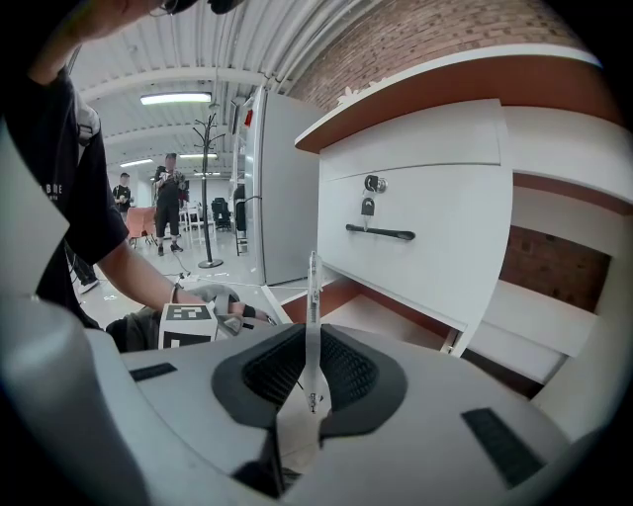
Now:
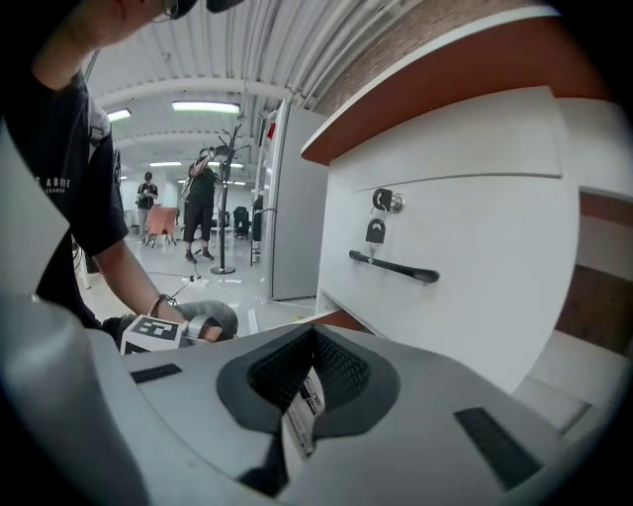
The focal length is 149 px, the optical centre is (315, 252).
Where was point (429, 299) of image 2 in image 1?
[409, 253]
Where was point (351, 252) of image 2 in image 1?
[347, 225]
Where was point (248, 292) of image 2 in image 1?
[240, 281]
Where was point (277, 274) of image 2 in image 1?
[268, 260]
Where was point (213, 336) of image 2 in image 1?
[240, 309]
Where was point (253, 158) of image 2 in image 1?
[228, 146]
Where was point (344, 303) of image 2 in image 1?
[344, 269]
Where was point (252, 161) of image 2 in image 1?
[227, 149]
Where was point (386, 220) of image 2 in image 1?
[374, 198]
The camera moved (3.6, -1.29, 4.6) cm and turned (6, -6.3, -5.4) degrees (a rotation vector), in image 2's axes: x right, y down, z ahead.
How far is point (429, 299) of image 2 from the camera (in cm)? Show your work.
Same point in image 1: (409, 253)
Lens distortion: too large to triangulate
Depth by eye ≈ 11.8 cm
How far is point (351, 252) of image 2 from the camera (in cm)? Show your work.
Same point in image 1: (347, 225)
Lens distortion: small
With the camera's turn undone = (347, 225) rotated by (-6, 6.3, 5.4) degrees = (366, 244)
Shift in x = 366 - 351 = 15 px
Pixels from centre = 366 - 315 = 51 px
Depth = (focal length * move right - pixels from centre * move ahead) / shift = (149 * 3.6 - 51 * 4.6) / 15 = (536.4 - 234.6) / 15 = 301.8 / 15 = 20.1 cm
